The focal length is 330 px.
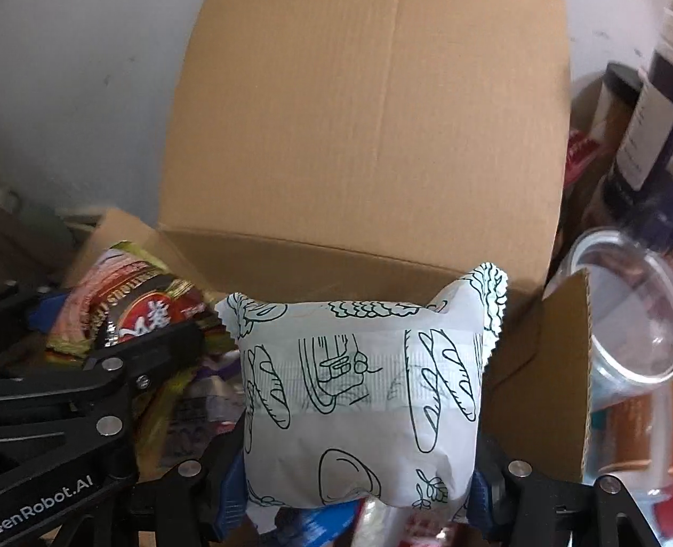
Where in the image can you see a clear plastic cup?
(634,324)

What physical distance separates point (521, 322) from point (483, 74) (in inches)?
5.05

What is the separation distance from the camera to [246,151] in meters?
0.17

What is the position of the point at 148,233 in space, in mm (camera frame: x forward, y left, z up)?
(194, 125, 30)

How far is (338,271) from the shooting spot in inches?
7.05

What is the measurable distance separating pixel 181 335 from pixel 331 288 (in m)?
0.10

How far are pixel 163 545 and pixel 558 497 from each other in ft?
0.30

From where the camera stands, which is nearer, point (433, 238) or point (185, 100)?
point (433, 238)

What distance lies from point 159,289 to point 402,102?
0.430 feet

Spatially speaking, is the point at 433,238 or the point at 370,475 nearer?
the point at 370,475

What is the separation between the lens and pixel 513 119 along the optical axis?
121 mm

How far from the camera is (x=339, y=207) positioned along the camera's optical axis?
0.514 ft

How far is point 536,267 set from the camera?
0.429ft

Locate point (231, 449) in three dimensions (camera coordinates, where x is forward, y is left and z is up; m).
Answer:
(0.078, 0.030, -0.047)

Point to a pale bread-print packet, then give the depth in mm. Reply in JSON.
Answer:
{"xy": [362, 388], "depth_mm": 73}

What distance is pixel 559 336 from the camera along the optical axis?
0.353 feet

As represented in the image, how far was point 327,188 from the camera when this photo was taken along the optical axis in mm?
157

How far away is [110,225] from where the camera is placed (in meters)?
0.17

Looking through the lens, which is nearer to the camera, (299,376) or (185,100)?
(299,376)
